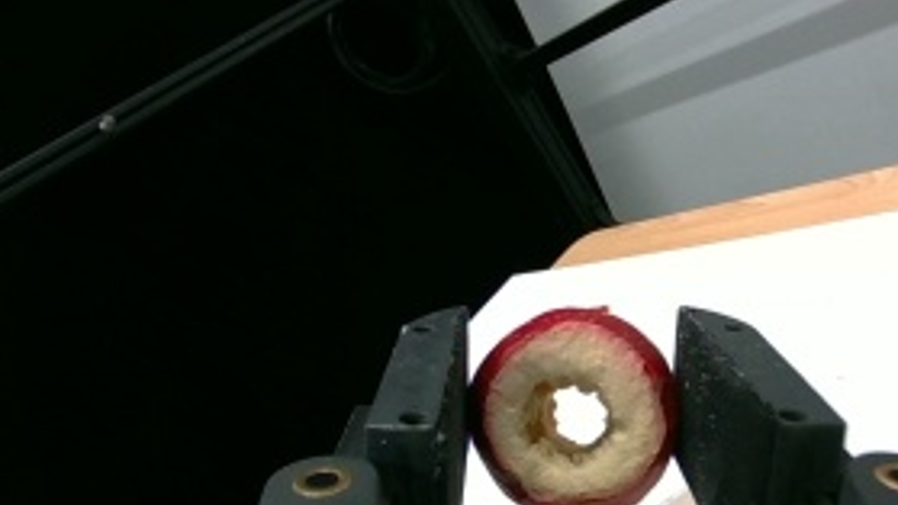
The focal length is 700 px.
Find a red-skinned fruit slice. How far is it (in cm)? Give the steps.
Pixel: (574, 348)
Edges: (474, 413), (674, 413)
Apparent size = 674 - 474 = 200 px
Real size ≈ 2.4 cm
Distance from the camera = focal length · real size / apparent size = 700 · 2.4 / 200 = 8.4 cm
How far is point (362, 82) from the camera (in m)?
1.35
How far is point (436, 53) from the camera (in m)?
1.44
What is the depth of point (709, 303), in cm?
41.8
